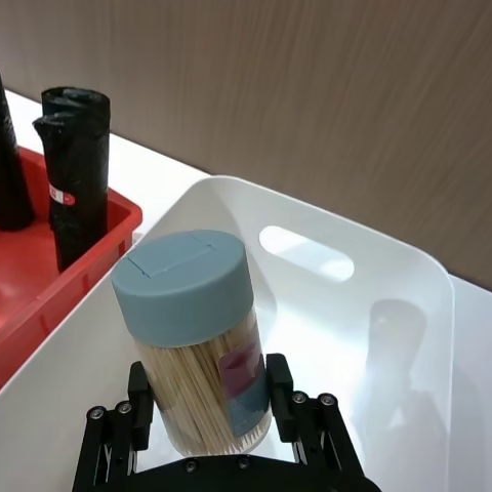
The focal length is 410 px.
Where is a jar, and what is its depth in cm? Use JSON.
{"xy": [182, 286], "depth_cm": 11.8}
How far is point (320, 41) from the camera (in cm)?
35.8
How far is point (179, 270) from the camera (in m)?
0.13
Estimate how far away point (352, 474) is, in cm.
12.0
